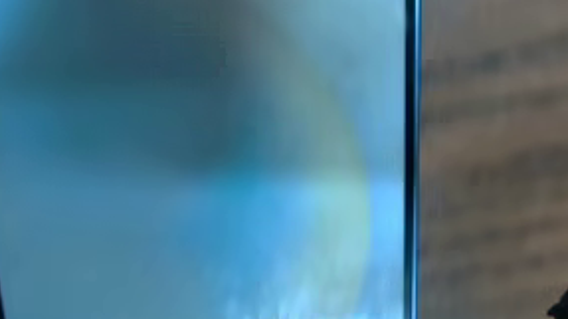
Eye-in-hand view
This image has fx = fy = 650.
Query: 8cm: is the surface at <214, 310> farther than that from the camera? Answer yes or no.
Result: Yes.
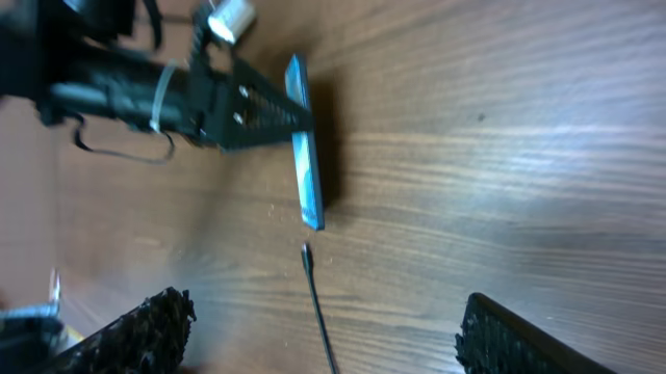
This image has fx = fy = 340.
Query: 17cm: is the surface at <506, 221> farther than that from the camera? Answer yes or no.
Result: Yes.
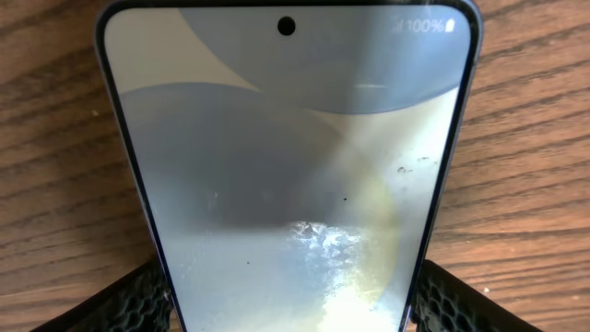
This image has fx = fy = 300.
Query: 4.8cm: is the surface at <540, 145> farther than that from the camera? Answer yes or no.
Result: Yes.
